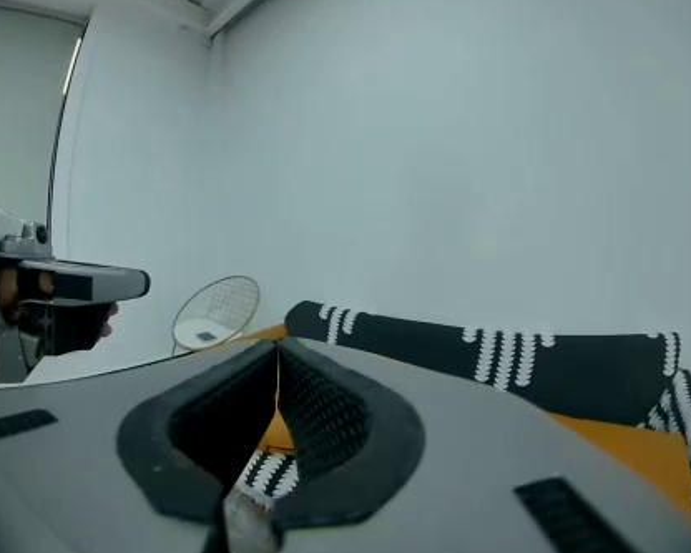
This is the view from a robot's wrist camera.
depth to pixel (357, 97):
38.0 inches
pixel (374, 278) camera range:
42.3 inches
camera range to pixel (359, 339):
41.9 inches
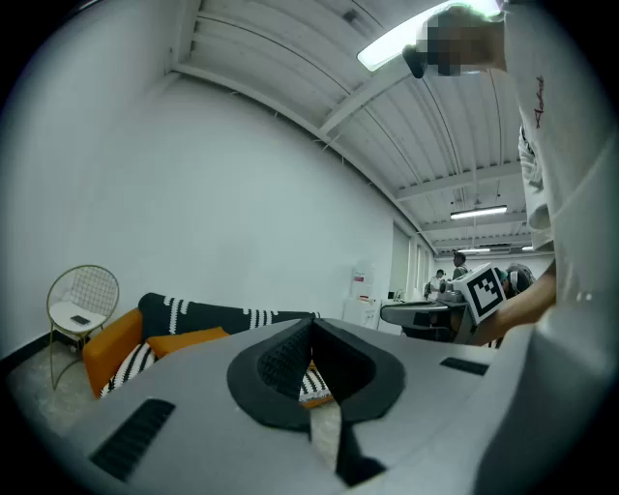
depth to pixel (264, 188):
50.3 inches
pixel (205, 263) camera range:
37.9 inches
camera range to pixel (338, 213):
71.2 inches
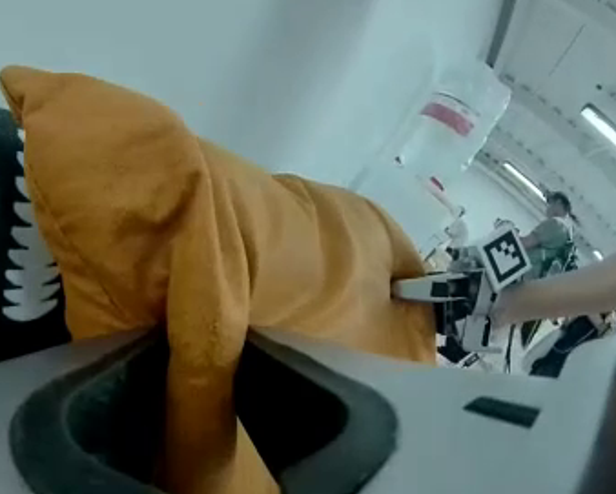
depth to pixel (137, 84):
7.5 inches
pixel (367, 112) camera range:
27.3 inches
camera range to pixel (358, 99):
23.8 inches
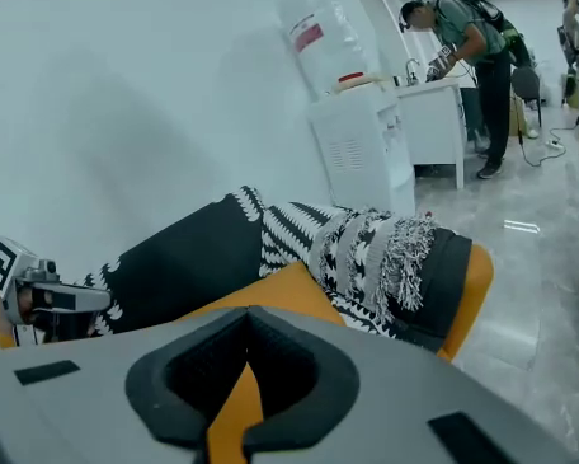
depth to pixel (343, 277):
15.9 inches
pixel (353, 249) camera range:
14.4 inches
camera range to pixel (321, 60):
22.7 inches
